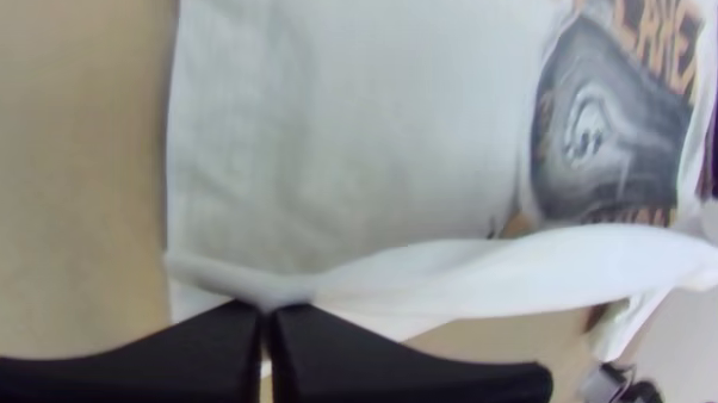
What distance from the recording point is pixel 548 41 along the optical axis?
0.205 m

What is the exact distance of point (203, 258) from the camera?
153mm

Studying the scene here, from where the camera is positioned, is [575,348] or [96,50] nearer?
[96,50]

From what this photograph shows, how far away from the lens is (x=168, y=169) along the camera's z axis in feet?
0.445

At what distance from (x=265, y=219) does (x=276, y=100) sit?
0.048 m

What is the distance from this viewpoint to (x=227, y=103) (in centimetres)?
13.7

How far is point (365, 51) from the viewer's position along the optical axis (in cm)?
15.5

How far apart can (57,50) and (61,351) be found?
130 mm

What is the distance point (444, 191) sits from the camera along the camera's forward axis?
8.01 inches

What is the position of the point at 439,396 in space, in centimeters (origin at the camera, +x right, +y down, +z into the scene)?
(1.0, 2.1, 4.1)

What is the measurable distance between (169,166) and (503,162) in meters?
0.170

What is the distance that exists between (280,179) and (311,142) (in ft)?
0.062

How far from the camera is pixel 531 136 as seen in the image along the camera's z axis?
0.223 m

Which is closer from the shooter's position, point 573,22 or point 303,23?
point 303,23

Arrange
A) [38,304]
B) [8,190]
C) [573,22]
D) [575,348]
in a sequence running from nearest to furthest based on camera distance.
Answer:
[8,190] → [38,304] → [573,22] → [575,348]

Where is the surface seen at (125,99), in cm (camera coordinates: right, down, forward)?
(-7.7, -3.5, 11.9)

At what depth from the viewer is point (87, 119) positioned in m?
0.114

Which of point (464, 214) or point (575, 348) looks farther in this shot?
point (575, 348)

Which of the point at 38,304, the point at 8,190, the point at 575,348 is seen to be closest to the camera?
the point at 8,190

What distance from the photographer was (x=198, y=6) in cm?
11.9

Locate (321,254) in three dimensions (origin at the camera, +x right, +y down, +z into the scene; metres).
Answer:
(-0.016, 0.023, 0.180)

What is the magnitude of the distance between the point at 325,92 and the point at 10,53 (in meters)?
0.117

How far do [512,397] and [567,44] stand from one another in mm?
235
